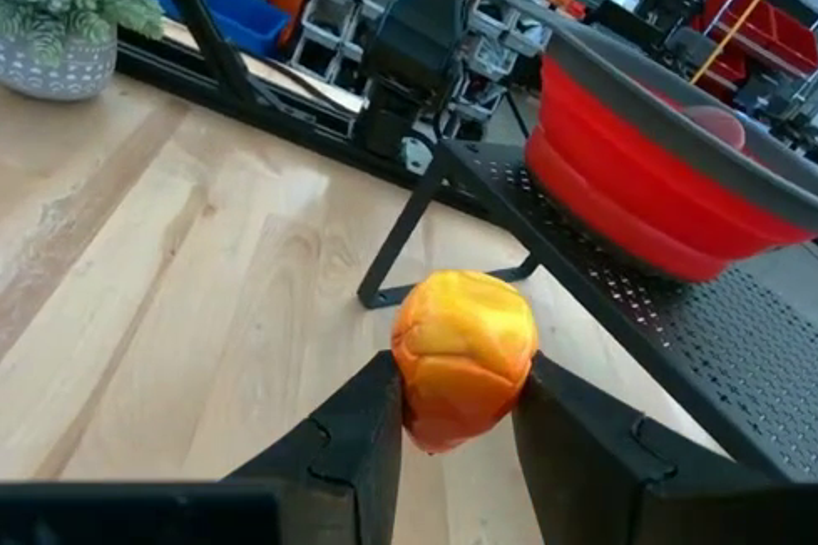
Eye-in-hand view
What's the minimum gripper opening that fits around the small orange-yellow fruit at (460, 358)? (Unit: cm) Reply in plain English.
Maybe 2.4 cm.

